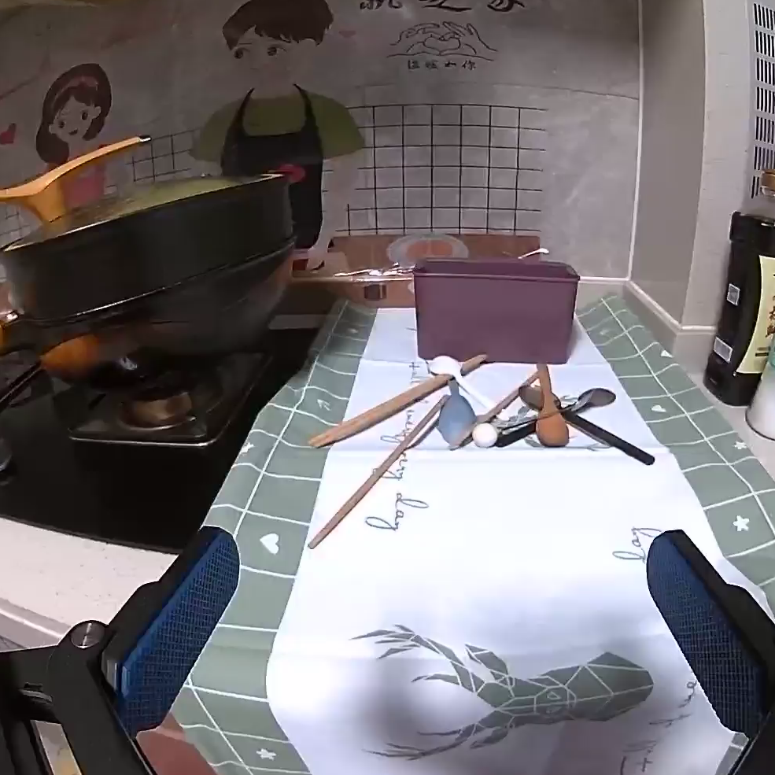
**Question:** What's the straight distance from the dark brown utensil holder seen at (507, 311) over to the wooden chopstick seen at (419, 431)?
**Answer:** 0.193 m.

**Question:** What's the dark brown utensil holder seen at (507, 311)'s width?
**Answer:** 0.181 m.

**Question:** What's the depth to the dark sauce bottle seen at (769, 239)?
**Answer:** 0.394 m.

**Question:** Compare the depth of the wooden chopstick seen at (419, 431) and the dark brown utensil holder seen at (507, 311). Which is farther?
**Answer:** The dark brown utensil holder.

